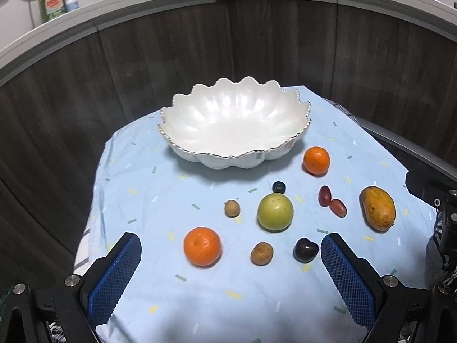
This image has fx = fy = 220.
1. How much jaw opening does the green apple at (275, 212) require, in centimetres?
Looks like 4.5 centimetres.
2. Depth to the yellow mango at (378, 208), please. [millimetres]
About 245 millimetres from the camera.
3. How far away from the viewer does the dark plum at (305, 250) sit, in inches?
9.2 inches.
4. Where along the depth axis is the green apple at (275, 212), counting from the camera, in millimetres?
I'd estimate 259 millimetres.
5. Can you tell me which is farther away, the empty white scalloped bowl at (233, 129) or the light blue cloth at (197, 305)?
The empty white scalloped bowl is farther.
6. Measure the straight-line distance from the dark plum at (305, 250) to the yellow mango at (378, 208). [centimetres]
~11.9 centimetres
